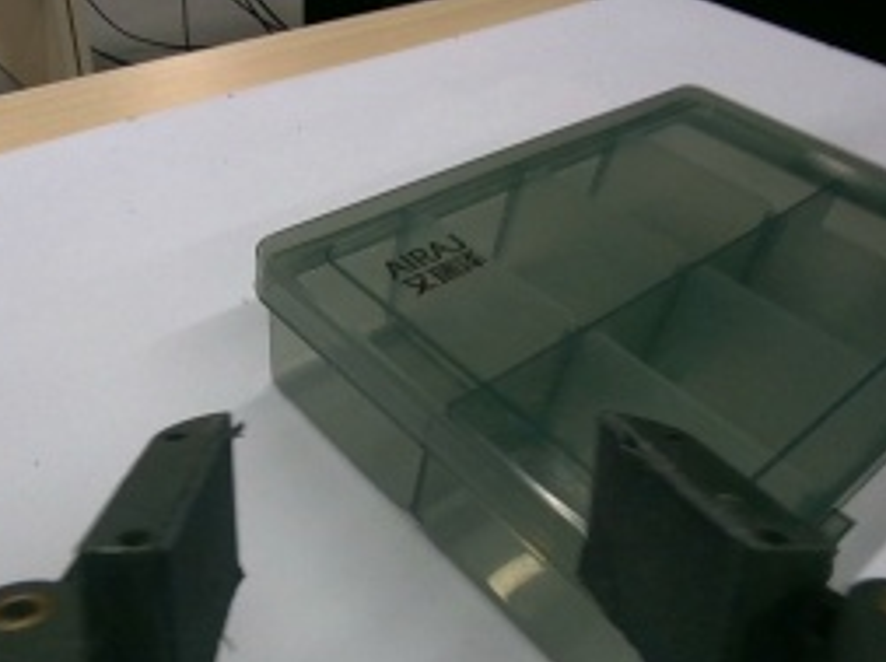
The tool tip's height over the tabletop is 7 cm.
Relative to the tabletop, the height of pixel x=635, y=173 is 3 cm.
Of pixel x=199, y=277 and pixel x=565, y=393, pixel x=565, y=393 is higher.
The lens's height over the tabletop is 15 cm.
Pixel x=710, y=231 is 3 cm above the tabletop.
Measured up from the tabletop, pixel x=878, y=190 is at 4 cm.
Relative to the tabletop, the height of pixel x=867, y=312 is 3 cm.
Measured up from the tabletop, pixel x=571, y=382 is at 3 cm.
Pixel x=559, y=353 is 4 cm above the tabletop.
